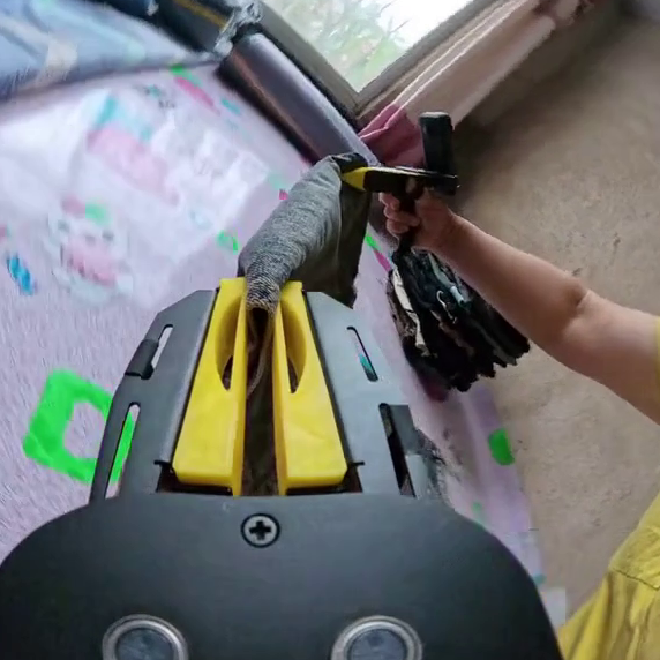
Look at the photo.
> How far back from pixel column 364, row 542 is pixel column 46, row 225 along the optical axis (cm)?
21.4 cm.
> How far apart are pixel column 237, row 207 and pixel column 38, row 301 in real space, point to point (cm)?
47.4 cm.
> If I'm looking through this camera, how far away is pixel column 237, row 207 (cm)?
63.3 cm.
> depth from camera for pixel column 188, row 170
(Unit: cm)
55.2 cm.
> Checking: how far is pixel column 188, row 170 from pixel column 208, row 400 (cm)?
63.2 cm.
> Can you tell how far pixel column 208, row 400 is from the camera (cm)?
7.7 cm.
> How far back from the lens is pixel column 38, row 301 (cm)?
23.5 cm.
